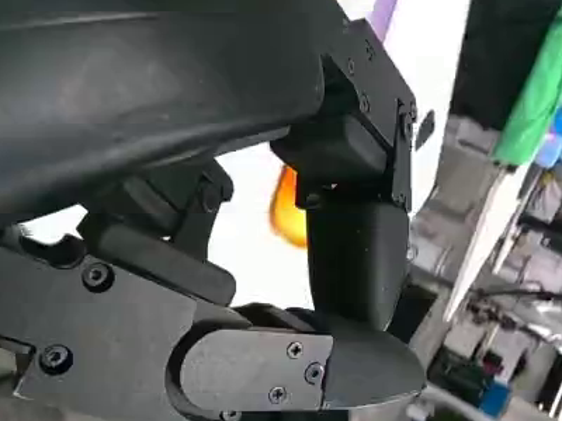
Point (495, 121) nearer to the lens than point (506, 417)?
Answer:
Yep.
Tell me the distance from the viewpoint to point (558, 310). Measure in cm. Tell me briefly.
Answer:
Point (558, 310) is at a depth of 229.1 centimetres.
Is point (398, 39) further away from the camera than point (505, 119)?
Answer:
Nope.
distance point (506, 417) and point (558, 310)
Measure in cm. Tell me briefly.
Answer:
From point (506, 417) to point (558, 310) it is 290.0 centimetres.
